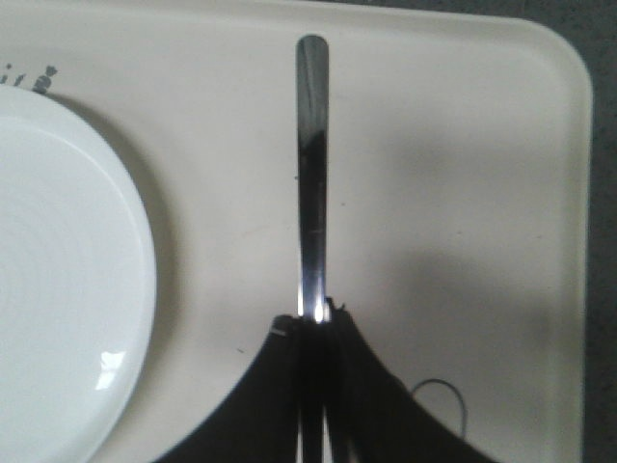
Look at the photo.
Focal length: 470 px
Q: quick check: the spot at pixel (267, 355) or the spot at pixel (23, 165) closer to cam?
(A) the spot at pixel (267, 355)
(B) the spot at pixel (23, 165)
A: A
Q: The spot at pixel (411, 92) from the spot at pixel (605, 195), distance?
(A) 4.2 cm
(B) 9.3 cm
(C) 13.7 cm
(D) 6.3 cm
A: B
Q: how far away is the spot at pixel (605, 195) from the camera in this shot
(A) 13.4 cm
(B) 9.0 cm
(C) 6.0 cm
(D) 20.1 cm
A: D
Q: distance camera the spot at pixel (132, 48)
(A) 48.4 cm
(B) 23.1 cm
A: B
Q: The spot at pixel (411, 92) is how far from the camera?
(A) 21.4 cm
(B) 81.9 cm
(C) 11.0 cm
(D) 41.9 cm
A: A
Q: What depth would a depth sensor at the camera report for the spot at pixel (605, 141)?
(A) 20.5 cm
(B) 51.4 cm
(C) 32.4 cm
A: A
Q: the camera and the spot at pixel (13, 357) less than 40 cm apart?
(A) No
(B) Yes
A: B
